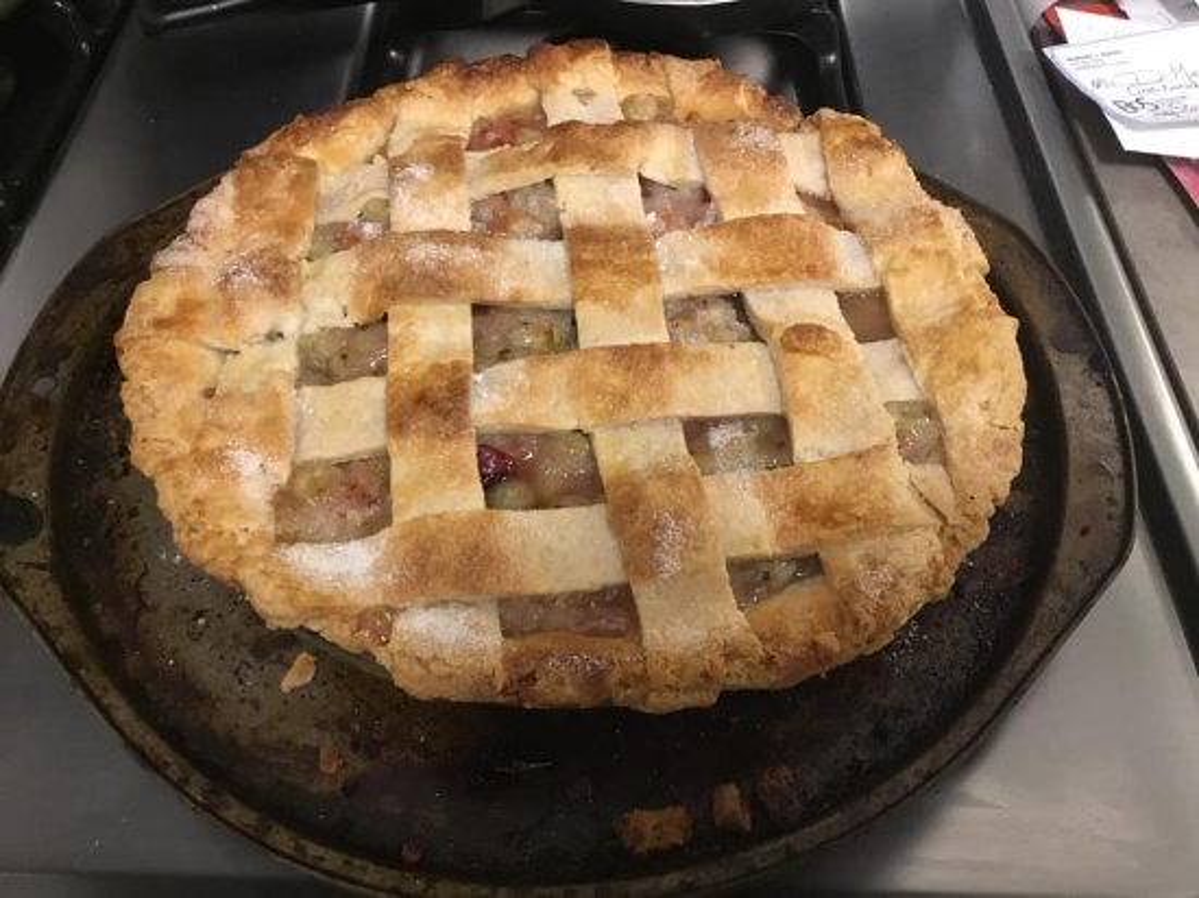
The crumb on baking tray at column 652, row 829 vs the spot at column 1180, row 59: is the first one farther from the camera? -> Nope.
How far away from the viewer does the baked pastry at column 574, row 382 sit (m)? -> 0.453 metres.
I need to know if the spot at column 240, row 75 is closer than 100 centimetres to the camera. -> Yep.
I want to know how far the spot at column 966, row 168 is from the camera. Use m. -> 0.631 metres.
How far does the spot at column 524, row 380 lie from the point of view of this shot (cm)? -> 45.5 centimetres.
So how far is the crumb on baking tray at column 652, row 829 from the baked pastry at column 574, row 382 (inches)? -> 4.7 inches.
